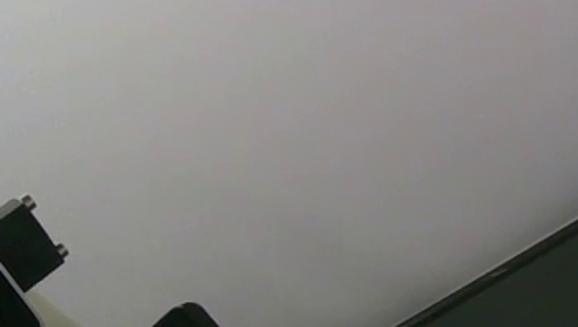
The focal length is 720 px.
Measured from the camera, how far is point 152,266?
699 mm

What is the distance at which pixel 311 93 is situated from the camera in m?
0.707

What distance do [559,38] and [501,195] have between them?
19.8cm

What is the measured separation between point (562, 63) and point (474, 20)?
0.145 m

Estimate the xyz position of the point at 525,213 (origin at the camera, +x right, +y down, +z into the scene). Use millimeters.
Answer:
(298, 63, 872)

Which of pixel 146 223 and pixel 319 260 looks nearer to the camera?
pixel 146 223

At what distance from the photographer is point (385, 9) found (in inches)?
27.95

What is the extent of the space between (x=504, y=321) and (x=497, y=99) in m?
0.249

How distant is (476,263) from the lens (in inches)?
33.98

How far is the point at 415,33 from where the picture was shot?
2.399 ft

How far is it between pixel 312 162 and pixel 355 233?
103 millimetres

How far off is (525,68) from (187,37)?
39.6cm

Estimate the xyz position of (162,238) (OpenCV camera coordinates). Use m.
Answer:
(-0.117, 0.071, 0.693)

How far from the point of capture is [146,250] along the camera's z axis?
691 millimetres

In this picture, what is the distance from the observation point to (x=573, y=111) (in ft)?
2.796

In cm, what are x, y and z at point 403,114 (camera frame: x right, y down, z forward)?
(12.4, -5.2, 75.7)

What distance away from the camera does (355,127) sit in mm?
738

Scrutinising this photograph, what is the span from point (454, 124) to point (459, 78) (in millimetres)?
53

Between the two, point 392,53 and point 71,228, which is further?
point 392,53

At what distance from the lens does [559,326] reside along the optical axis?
0.694 metres
